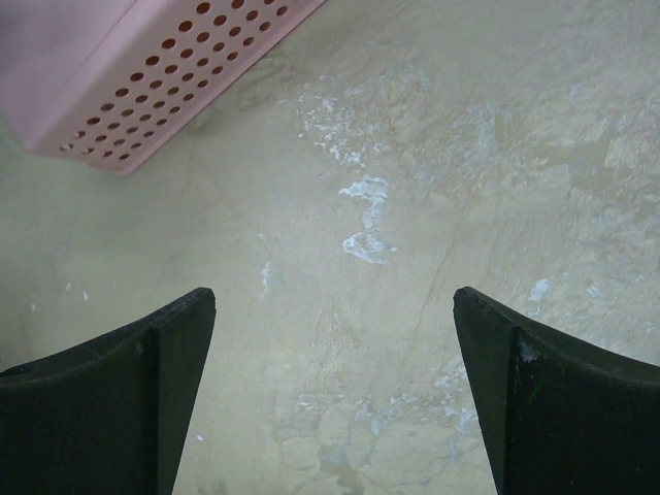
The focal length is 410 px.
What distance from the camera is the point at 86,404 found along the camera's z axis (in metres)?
0.074

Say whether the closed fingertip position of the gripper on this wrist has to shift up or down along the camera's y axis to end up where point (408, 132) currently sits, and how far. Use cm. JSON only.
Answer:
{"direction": "up", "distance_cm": 9.4}

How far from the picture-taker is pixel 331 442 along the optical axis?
0.310 m

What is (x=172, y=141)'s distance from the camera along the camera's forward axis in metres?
0.318

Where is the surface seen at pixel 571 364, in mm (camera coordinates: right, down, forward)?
(46, 22, 78)

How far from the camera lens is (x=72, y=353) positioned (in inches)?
3.46

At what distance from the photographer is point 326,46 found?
10.63 inches

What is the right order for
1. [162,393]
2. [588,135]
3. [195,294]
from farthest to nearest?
[588,135] → [195,294] → [162,393]

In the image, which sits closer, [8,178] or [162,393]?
[162,393]

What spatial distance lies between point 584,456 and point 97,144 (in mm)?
320

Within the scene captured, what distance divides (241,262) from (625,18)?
283mm

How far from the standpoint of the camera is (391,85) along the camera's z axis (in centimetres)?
26.1

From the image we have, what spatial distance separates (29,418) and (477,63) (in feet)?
0.870

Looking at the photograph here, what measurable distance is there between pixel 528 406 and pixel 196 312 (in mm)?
99

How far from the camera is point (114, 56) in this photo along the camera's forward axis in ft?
0.742

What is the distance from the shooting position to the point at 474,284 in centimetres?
26.1

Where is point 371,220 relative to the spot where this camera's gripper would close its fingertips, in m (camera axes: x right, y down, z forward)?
(0.025, -0.038, 0.127)

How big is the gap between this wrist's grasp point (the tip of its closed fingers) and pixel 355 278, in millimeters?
137

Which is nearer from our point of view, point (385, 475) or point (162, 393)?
point (162, 393)

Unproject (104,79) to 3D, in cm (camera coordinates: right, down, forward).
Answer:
(-13.7, -10.2, 23.6)

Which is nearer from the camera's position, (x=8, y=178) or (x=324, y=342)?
(x=324, y=342)

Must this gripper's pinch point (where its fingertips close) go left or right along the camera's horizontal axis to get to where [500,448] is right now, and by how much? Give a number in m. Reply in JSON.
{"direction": "right", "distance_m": 0.046}

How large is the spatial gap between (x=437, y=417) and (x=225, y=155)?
0.245 metres

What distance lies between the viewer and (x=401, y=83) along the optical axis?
258 millimetres

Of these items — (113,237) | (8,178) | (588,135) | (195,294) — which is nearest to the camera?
(195,294)

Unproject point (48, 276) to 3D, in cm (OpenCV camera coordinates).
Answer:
(-27.4, 2.3, 38.0)

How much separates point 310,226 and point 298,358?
0.102 meters
